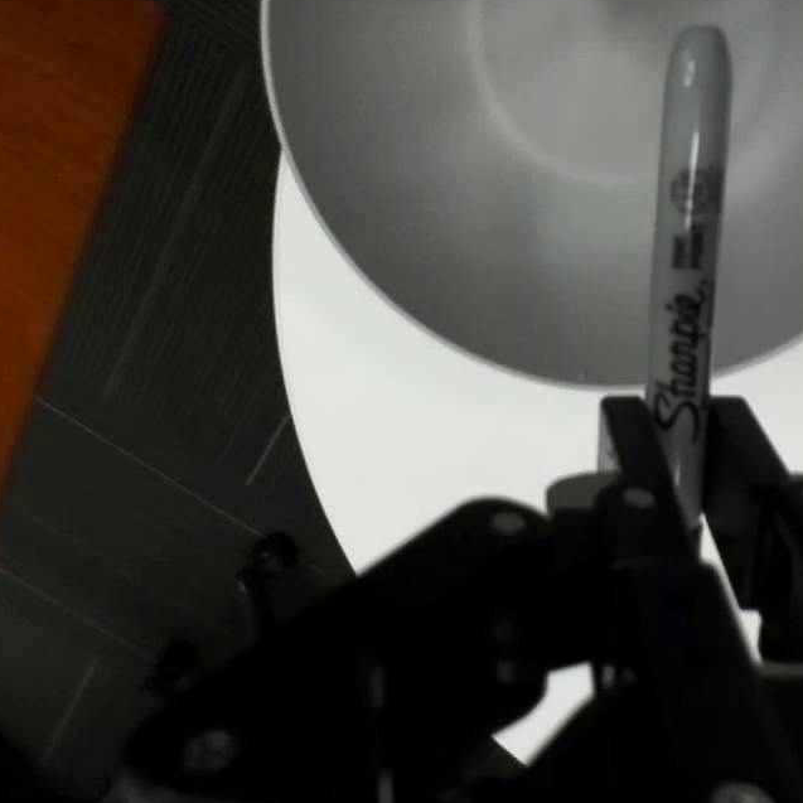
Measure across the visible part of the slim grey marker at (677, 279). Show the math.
Physical size ~ 1.1 cm
Edge pixels: (652, 278), (714, 282)
Size in pixels = sqrt((714 - 652)**2 + (282 - 278)**2) = 62 px
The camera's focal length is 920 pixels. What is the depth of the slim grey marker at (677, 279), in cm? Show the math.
Distance from the camera = focal length * physical size / size in pixels = 920 * 1.1 / 62 = 16.3 cm
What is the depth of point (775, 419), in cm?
33.8
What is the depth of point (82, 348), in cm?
137.7
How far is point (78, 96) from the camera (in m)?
1.18
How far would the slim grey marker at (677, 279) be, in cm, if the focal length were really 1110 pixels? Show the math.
Distance from the camera = focal length * physical size / size in pixels = 1110 * 1.1 / 62 = 19.7 cm
